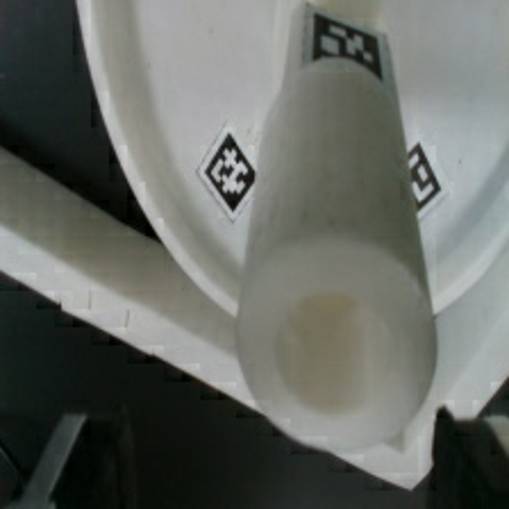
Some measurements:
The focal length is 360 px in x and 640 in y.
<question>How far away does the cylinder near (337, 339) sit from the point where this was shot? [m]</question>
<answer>It's roughly 0.094 m from the lens.</answer>
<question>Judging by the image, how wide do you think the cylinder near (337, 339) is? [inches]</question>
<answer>It's about 1.4 in across.</answer>
